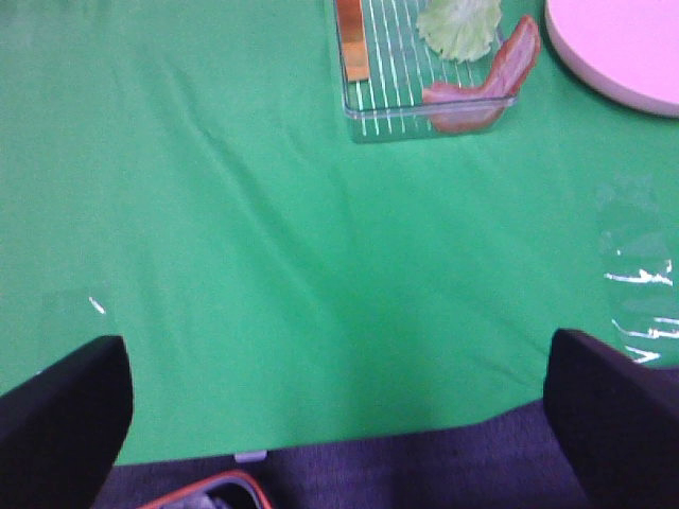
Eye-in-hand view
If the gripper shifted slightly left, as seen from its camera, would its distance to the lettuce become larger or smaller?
larger
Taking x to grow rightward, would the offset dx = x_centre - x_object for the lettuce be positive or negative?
negative
